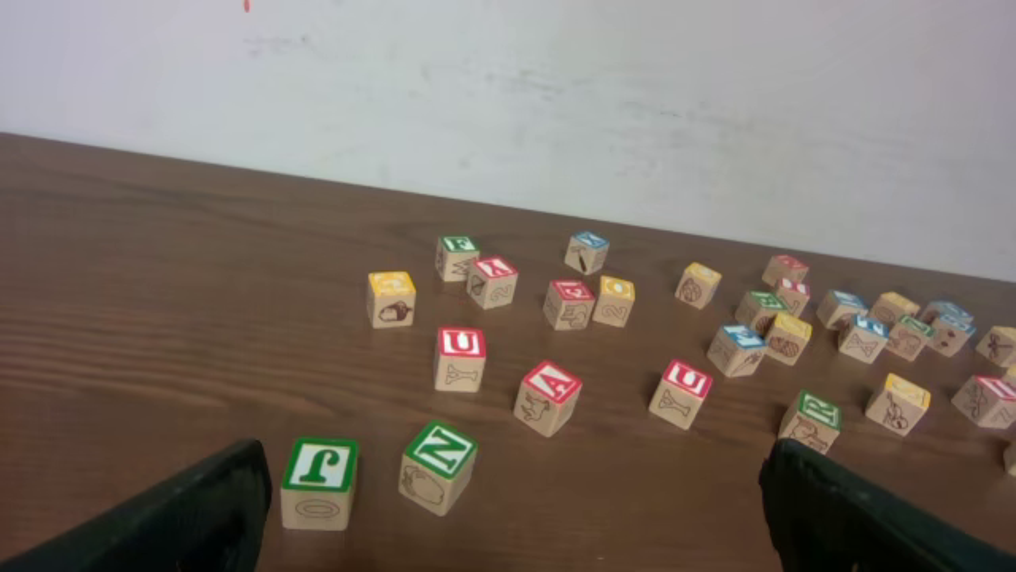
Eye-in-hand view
### How much is the width of the block @ (x=319, y=482)?
A. 5.1 centimetres
B. 1.9 centimetres
C. 3.2 centimetres
D. 8.4 centimetres
C

### Which is nearer in depth, the block @ (x=319, y=482) or the wooden cube @ (x=548, y=388)?
A. the wooden cube
B. the block
B

### How far would I have to move to get from the block @ (x=319, y=482) to the wooden cube @ (x=548, y=388) in a straight line?
A. 20.3 centimetres
B. 14.2 centimetres
B

